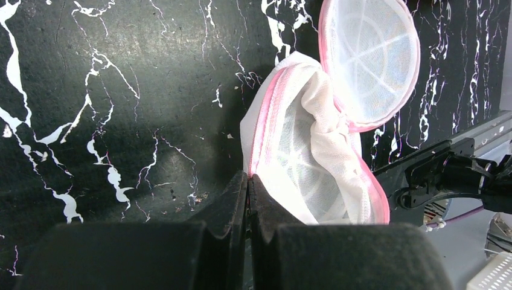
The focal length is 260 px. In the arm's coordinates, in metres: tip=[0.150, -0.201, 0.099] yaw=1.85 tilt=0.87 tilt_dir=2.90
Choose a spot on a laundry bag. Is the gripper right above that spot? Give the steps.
Laundry bag: at (326, 99)
Going straight down, the gripper lands at: (197, 155)
Gap right in the picture ≈ 0.107 m
Gap up in the picture ≈ 0.047 m
Picture right, in the arm's axes = (cos(yaw), sin(yaw)) = (cos(1.85), sin(1.85)) = (-0.276, 0.961)
Picture up, in the arm's axes = (-sin(yaw), cos(yaw)) = (-0.961, -0.276)
Move = gap right × picture right + gap up × picture up = 0.107 × (-0.276, 0.961) + 0.047 × (-0.961, -0.276) = (-0.075, 0.090) m
New position = tip + move = (0.150, -0.201) + (-0.075, 0.090) = (0.075, -0.111) m
Length of the move = √((-0.075)² + 0.090²) = 0.117 m
Lined up (within 0.02 m)? 0.117 ≥ 0.02, so no
